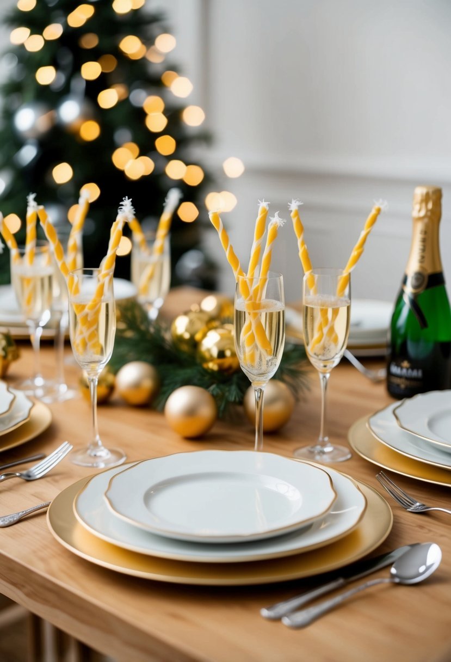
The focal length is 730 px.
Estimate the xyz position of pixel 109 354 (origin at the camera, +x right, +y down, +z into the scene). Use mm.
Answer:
(-155, 32, 982)

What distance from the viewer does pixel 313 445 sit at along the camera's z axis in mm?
1068

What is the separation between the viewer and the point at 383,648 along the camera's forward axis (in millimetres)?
592

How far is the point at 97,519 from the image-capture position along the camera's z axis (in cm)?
74

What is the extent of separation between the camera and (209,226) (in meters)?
3.49

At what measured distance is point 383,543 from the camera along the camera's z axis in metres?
0.77

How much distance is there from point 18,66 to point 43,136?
1.10ft

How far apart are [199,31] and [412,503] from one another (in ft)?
11.4

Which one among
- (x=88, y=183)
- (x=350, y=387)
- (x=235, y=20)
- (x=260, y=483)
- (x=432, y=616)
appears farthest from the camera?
(x=235, y=20)

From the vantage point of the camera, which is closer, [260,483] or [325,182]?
[260,483]

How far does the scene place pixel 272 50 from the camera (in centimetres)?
360

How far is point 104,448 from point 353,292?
2548 mm

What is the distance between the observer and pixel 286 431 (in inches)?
44.4

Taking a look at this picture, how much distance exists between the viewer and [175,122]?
10.9ft

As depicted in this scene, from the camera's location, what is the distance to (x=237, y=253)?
12.6 ft

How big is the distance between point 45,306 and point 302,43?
8.74 feet

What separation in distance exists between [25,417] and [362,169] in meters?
2.56

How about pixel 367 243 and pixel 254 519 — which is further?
pixel 367 243

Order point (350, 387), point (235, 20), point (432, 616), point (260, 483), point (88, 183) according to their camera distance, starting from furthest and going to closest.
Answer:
point (235, 20) > point (88, 183) > point (350, 387) > point (260, 483) > point (432, 616)

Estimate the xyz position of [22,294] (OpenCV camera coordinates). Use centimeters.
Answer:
(-35, -6, 127)

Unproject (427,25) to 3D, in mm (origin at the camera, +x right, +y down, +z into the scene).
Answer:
(821, -1243, 2986)

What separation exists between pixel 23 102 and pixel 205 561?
9.20 ft

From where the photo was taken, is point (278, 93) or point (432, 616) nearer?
point (432, 616)
